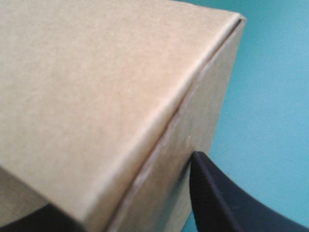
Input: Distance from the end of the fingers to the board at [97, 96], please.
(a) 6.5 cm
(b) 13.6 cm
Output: a
